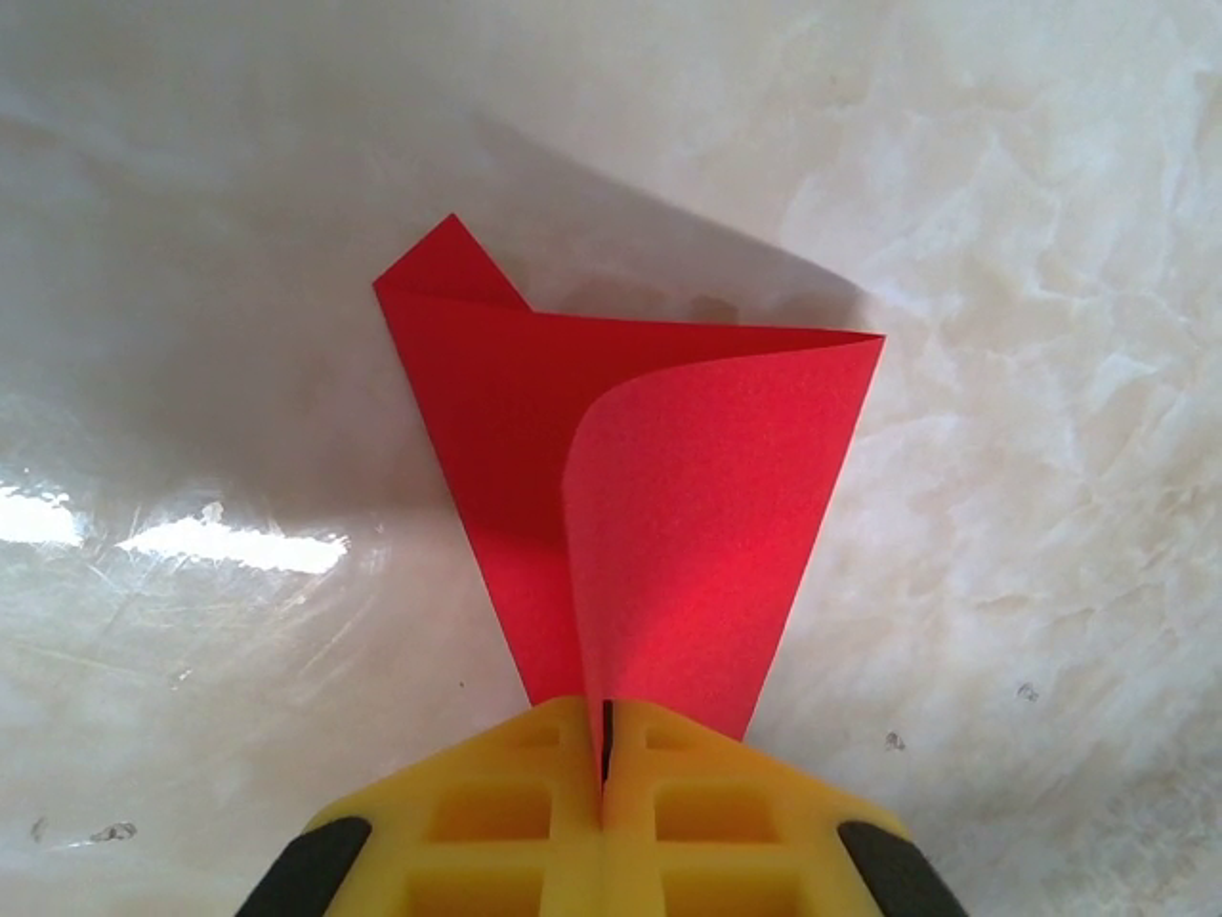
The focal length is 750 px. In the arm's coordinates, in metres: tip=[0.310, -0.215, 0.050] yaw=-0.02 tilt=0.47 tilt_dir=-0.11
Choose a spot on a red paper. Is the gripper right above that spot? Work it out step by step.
Red paper: at (642, 469)
Spot straight below the gripper: (511, 591)
Offset right in the image ≈ 0.022 m
Offset up in the image ≈ 0.018 m
Image right, in the arm's axes = (cos(yaw), sin(yaw)) = (cos(-0.02), sin(-0.02)) = (1.000, -0.020)
Image up, in the arm's axes = (-sin(yaw), cos(yaw)) = (0.020, 1.000)
Move = offset right × image right + offset up × image up = 0.022 × (1.000, -0.020) + 0.018 × (0.020, 1.000) = (0.022, 0.018) m
New position = tip + move = (0.310, -0.215) + (0.022, 0.018) = (0.332, -0.197) m
Distance to move = √(0.022² + 0.018²) = 0.028 m
Lined up (within 0.02 m)? 0.028 ≥ 0.02, so no
